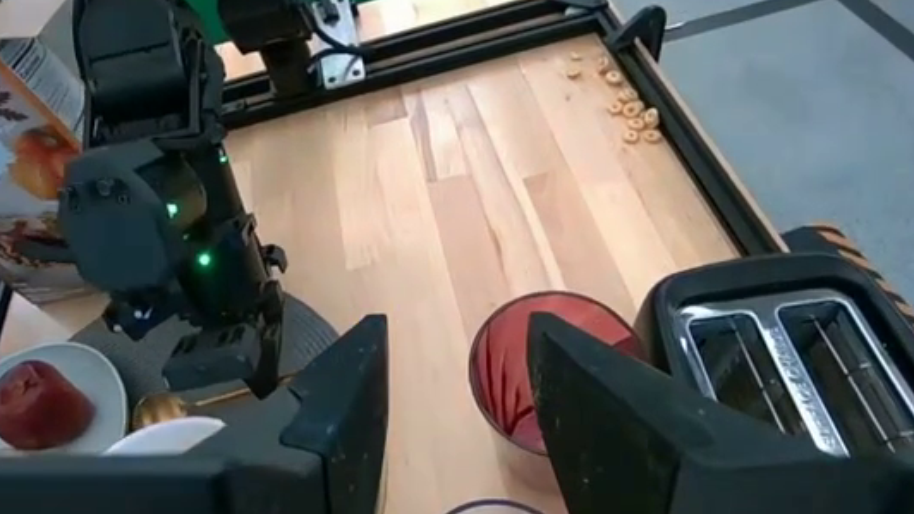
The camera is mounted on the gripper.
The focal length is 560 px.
If the red apple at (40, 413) stays put and the red cup is nudged sideways toward it, is the red cup nudged right or left?
Answer: Left.
If the red cup had been mistakenly moved to exactly where the red apple is, which way would it need to go back in the image, right or left?
Answer: Right.
